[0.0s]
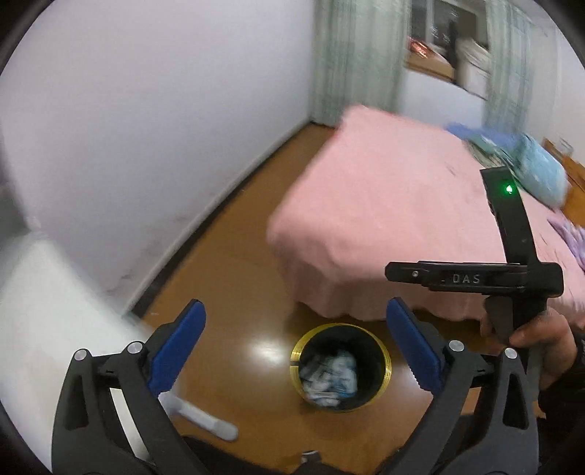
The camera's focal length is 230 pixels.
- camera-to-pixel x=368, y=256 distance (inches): 20.2
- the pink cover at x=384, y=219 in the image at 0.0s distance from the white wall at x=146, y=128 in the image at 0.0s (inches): 31.8
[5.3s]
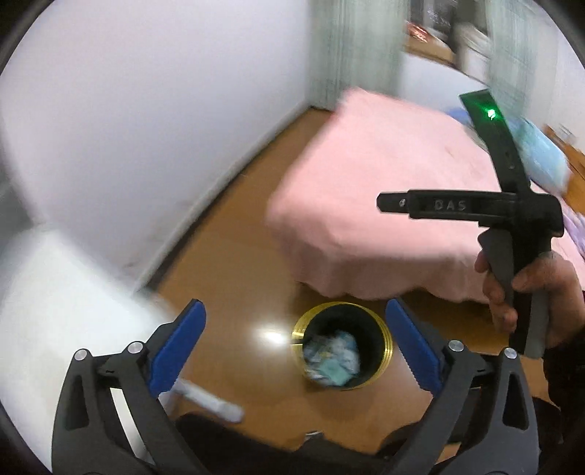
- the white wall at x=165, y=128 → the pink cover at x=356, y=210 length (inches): 28.6
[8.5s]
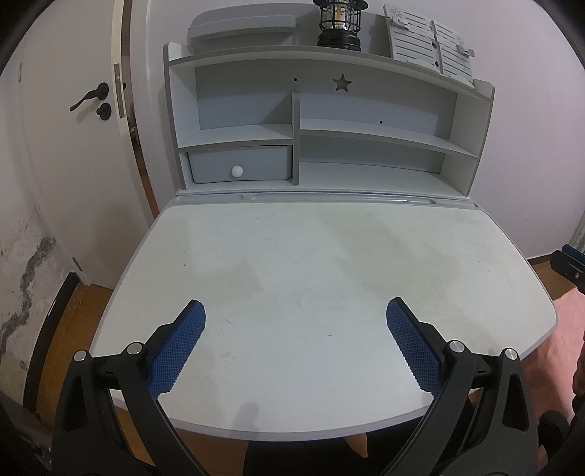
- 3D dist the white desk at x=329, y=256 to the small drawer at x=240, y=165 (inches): 10.9
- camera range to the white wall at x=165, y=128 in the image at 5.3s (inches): 26.2
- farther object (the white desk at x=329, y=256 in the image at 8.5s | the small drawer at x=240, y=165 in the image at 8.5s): small drawer
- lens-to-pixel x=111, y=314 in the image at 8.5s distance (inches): 8.3
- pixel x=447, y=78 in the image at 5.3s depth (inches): 61.7
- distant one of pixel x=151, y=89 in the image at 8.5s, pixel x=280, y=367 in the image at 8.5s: pixel x=151, y=89 in the image at 8.5s
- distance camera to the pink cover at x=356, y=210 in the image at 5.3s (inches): 22.2
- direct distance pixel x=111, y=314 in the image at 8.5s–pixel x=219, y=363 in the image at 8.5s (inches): 6.7
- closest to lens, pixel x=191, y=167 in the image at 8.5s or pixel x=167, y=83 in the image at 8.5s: pixel x=167, y=83 in the image at 8.5s
